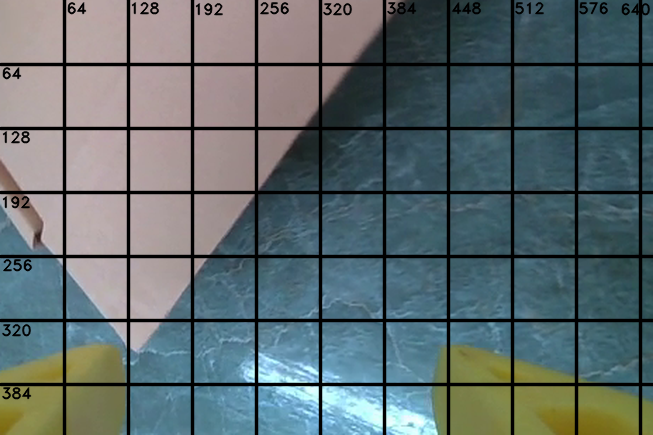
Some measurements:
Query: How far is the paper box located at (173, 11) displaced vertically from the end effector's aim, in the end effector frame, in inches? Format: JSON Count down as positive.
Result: {"down_in": -2.0}
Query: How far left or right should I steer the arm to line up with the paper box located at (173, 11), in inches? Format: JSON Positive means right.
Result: {"right_in": -0.9}
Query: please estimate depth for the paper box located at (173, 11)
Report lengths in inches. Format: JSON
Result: {"value_in": 4.5}
